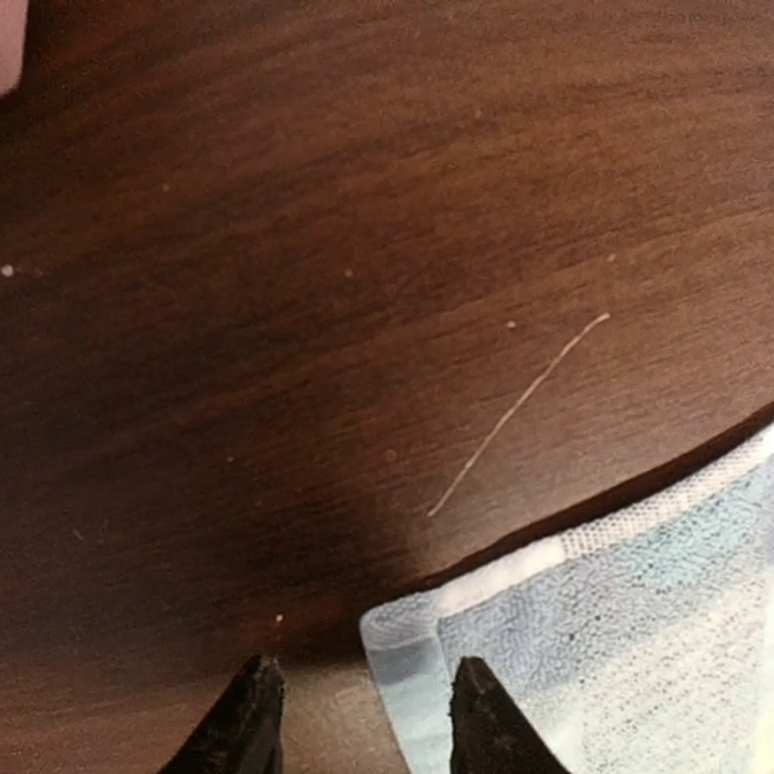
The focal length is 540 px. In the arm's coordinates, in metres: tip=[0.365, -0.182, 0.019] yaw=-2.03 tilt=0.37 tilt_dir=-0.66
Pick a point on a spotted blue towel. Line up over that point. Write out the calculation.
Spotted blue towel: at (679, 632)
Where the gripper would land: (359, 651)
Error right in the image ≈ 0.081 m
Error up in the image ≈ -0.007 m (measured parallel to the ground, though from here the point appears above the landing spot)
Image right, in the arm's axes = (cos(yaw), sin(yaw)) = (cos(-2.03), sin(-2.03)) = (-0.443, -0.896)
Image up, in the arm's axes = (-sin(yaw), cos(yaw)) = (0.896, -0.443)
Move = error right × image right + error up × image up = 0.081 × (-0.443, -0.896) + (-0.007) × (0.896, -0.443) = (-0.042, -0.069) m
New position = tip + move = (0.365, -0.182) + (-0.042, -0.069) = (0.323, -0.251) m
Distance to move = √((-0.042)² + (-0.069)²) = 0.081 m
Lined up before moving (within 0.02 m)? 0.081 ≥ 0.02, so no
